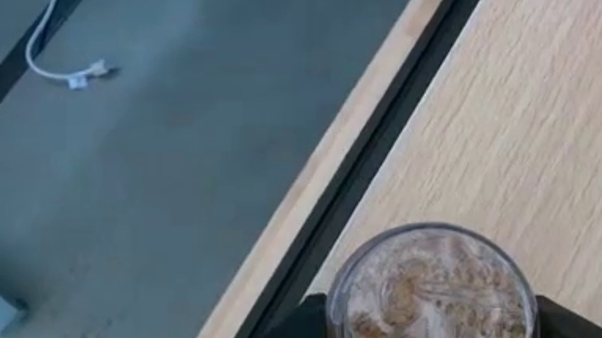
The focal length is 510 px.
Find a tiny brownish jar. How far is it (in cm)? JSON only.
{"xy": [433, 316], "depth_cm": 9.1}
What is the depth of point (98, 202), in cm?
105.7
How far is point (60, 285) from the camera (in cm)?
101.4
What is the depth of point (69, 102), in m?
1.120
